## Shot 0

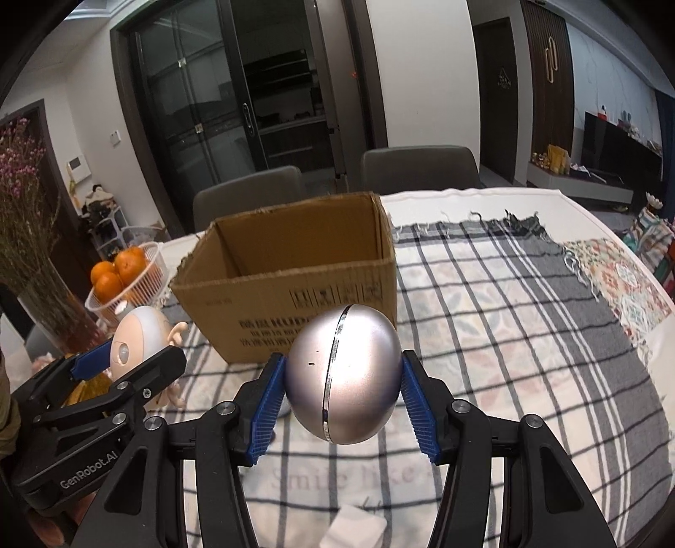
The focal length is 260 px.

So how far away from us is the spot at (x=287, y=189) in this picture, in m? approximately 0.671m
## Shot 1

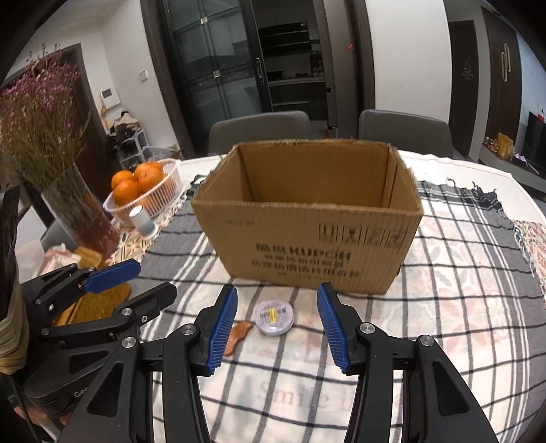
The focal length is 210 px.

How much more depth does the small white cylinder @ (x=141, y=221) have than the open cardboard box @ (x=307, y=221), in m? approximately 0.210m
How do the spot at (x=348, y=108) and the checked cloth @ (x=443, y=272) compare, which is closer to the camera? the checked cloth @ (x=443, y=272)
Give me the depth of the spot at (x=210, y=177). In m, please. approximately 0.242m
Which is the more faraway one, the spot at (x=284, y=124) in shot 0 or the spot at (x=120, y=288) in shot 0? the spot at (x=284, y=124) in shot 0
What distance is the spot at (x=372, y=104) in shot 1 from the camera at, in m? approximately 1.076m
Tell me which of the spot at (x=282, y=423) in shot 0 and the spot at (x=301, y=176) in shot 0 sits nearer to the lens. the spot at (x=282, y=423) in shot 0
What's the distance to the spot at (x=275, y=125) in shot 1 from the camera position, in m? approximately 0.624m
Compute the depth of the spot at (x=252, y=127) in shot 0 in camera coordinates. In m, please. approximately 1.246m
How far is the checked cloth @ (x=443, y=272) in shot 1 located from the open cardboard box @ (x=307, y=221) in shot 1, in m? approximately 0.254m
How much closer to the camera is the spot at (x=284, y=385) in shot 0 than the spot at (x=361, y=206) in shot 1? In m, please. 0.216m
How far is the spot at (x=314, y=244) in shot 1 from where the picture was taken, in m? approximately 0.206m
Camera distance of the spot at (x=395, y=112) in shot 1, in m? approximately 0.544m
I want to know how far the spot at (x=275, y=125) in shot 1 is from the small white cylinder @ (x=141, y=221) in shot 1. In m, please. approximately 0.498m
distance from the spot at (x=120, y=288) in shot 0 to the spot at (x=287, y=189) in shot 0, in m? approximately 0.501m
